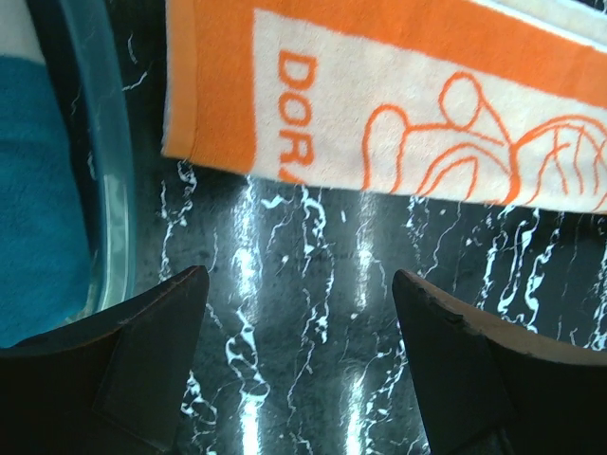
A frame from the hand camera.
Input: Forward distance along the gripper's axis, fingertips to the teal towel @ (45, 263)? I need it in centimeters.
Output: 2.0
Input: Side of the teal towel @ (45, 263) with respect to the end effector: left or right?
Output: left
